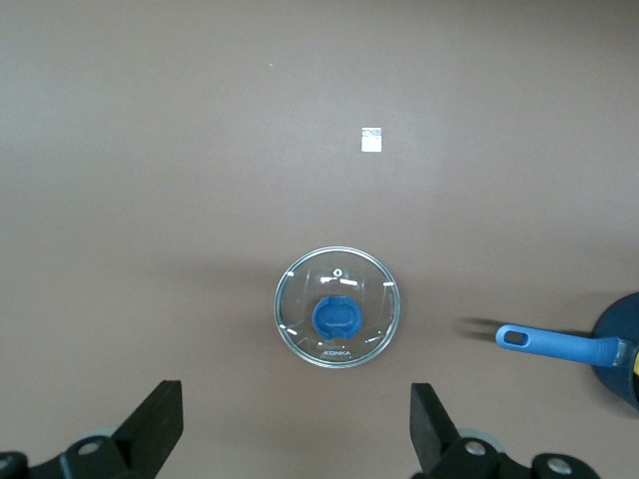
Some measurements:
Looking at this frame, how far are the fingertips from the handle at [597, 351]? Answer in millimeters. No need to be exact. Digits only.
=> 435
How far forward along the approach axis does the lid at [335, 296] sit relative to the gripper's fingertips? Answer in millimeters. No need to be exact. Digits only.
=> 325
To grab the lid at [335, 296], do I steer left or right?
=> right
